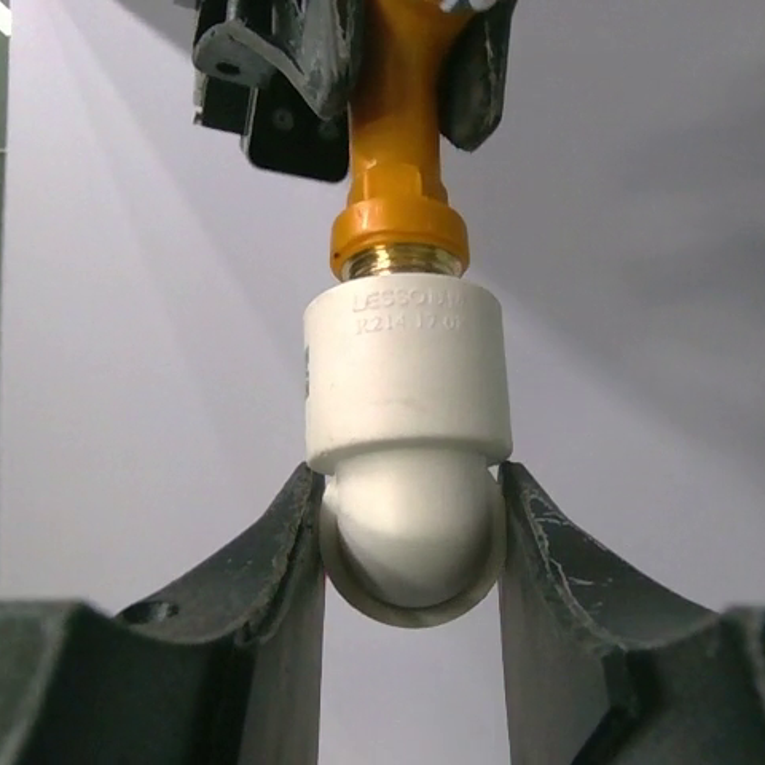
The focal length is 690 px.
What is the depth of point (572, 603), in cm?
7.1
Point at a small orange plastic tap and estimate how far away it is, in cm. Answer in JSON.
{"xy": [396, 214], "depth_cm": 13.1}
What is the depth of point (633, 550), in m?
0.76
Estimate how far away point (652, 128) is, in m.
0.80
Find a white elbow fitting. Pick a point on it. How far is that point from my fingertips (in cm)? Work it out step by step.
Where the fingertips would meet: at (425, 466), depth ≈ 14.9 cm
White elbow fitting: at (405, 359), depth ≈ 11.5 cm
Ahead = object depth - fingertip depth = 11.5 - 14.9 = -3.4 cm
Right of the fingertips ≈ -0.3 cm
Down from the fingertips ≈ -2.2 cm
Distance = √(ahead² + right² + down²) = √((-3.4)² + (-0.3)² + (-2.2)²) = 4.1 cm
